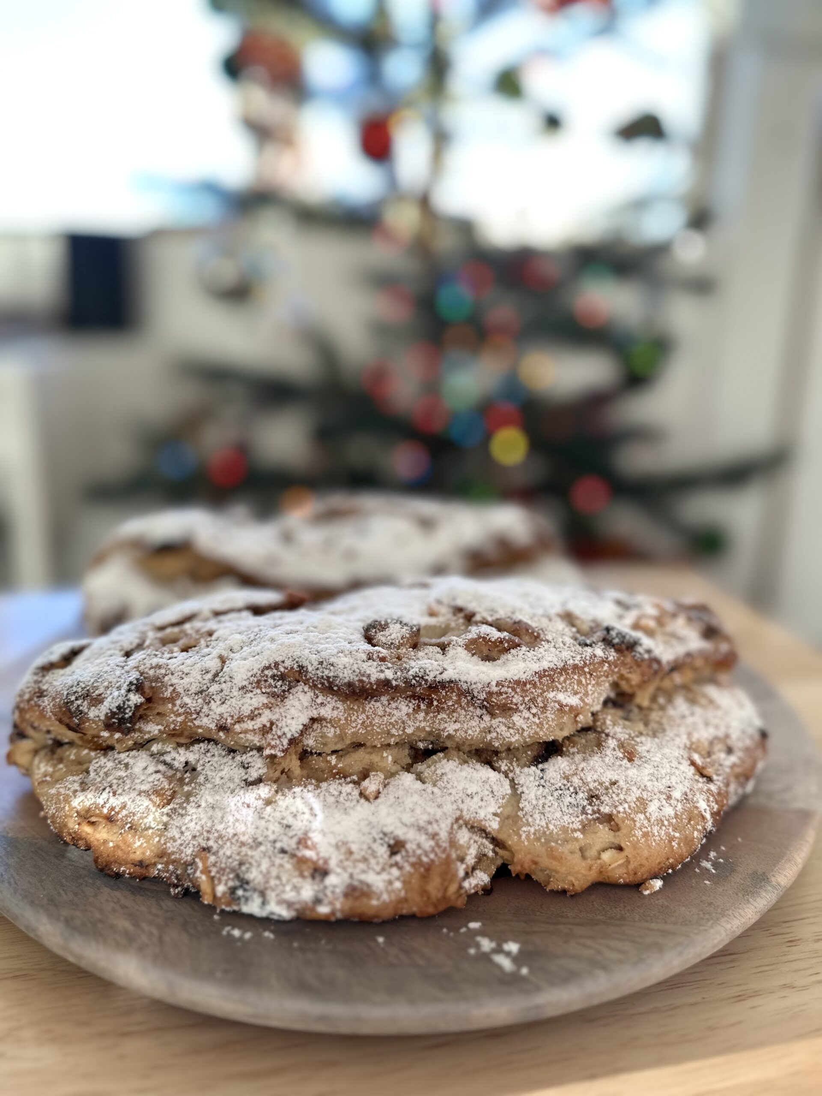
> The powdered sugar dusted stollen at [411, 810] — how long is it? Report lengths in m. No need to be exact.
Roughly 0.23 meters
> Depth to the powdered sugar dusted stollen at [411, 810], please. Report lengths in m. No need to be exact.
Roughly 0.38 meters
